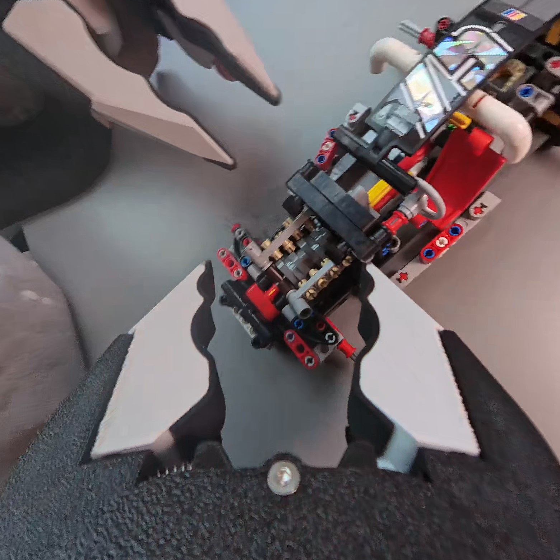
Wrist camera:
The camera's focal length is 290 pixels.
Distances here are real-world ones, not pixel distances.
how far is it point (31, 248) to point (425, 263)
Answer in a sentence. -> The real-world distance between point (31, 248) and point (425, 263) is approximately 32.6 cm.
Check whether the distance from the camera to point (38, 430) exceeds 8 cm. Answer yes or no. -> yes
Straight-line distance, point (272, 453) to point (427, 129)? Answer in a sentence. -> A string stretched from point (272, 453) to point (427, 129) would measure 18.3 cm.
